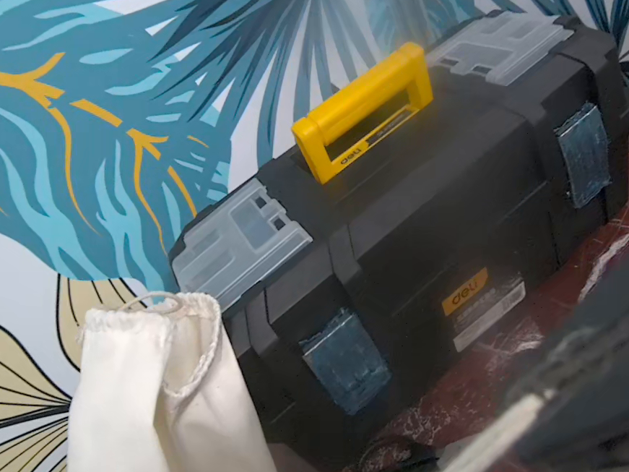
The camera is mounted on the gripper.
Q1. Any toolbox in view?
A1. yep

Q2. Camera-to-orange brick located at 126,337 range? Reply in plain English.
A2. This image doesn't seem to have an orange brick in it.

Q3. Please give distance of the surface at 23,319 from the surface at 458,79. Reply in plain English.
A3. About 42.8 cm.

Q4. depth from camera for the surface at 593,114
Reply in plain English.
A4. About 37.4 cm.

